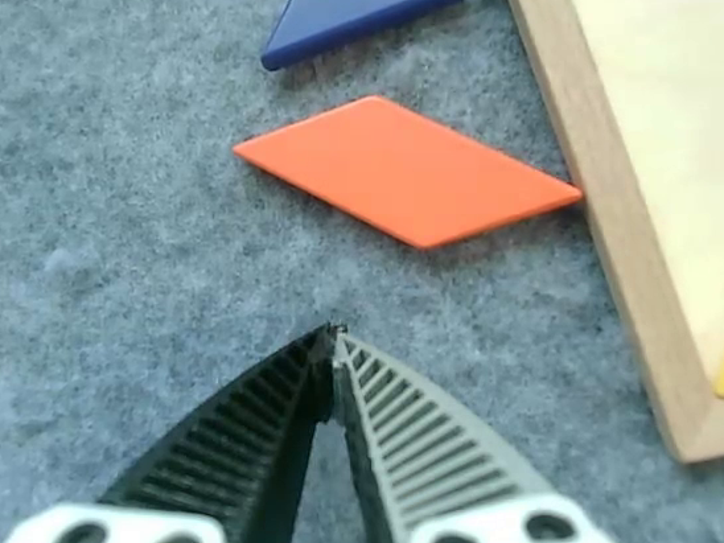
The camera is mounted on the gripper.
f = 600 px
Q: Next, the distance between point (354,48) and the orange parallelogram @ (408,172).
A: roughly 3 centimetres
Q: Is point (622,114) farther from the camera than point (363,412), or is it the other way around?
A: point (622,114)
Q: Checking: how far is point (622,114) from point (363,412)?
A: Approximately 8 centimetres.
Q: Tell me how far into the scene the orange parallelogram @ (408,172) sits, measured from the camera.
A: Depth: 12 centimetres.
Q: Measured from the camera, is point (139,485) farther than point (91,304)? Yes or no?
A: no
